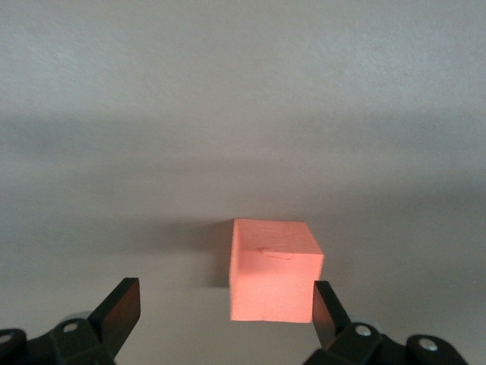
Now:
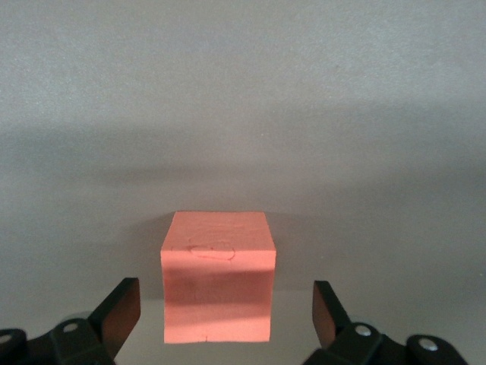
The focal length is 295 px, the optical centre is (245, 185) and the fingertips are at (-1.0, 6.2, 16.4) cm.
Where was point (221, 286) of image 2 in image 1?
[280, 279]
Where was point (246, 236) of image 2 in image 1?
[297, 242]
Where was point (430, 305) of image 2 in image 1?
[432, 306]
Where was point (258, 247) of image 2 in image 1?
[309, 251]
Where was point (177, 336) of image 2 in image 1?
[241, 315]
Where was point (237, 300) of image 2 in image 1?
[290, 291]
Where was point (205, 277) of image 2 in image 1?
[269, 272]
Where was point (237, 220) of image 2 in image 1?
[286, 228]
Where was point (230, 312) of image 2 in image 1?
[284, 300]
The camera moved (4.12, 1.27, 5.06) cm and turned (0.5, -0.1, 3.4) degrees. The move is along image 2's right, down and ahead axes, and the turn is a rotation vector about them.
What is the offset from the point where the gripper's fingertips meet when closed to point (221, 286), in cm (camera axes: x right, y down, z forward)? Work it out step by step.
In image 1: (280, 279)
Lens distortion: small
With the camera's turn undone = (280, 279) rotated by (-0.5, 0.1, -3.4) degrees = (286, 280)
Disparity in x = 286 - 221 = 65 px
Pixels from centre = 286 - 245 = 41 px
Depth = (focal length * move right - pixels from centre * move ahead) / disparity = (295 * 4.12 - 41 * 5.06) / 65 = (1215.4 - 207.46) / 65 = 1007.94 / 65 = 15.5 cm
Right of the camera = (x - centre x) * depth / focal length = (221 - 245) * 15.5 / 295 = -1.3 cm
Down from the camera = (y - centre y) * depth / focal length = (286 - 185) * 15.5 / 295 = 5.3 cm
From the fingertips = (right, down, depth) - fingertips = (-1.3, 5.3, 15.5) - (-1.0, 6.2, 16.4) = (-0.3, -0.9, -0.9) cm
Between the fingers? yes
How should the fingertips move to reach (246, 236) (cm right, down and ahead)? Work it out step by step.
In image 1: (297, 242)
Lens distortion: small
With the camera's turn undone = (297, 242) rotated by (-0.5, 0.1, -3.4) degrees = (301, 241)
Disparity in x = 301 - 246 = 55 px
Pixels from centre = 301 - 245 = 56 px
Depth = (focal length * move right - pixels from centre * move ahead) / disparity = (295 * 4.12 - 56 * 5.06) / 55 = (1215.4 - 283.36) / 55 = 932.04 / 55 = 16.9 cm
Right of the camera = (x - centre x) * depth / focal length = (246 - 245) * 16.9 / 295 = 0.1 cm
Down from the camera = (y - centre y) * depth / focal length = (236 - 185) * 16.9 / 295 = 2.9 cm
From the fingertips = (right, down, depth) - fingertips = (0.1, 2.9, 16.9) - (-1.0, 6.2, 16.4) = (1.1, -3.3, 0.5) cm
Between the fingers? no
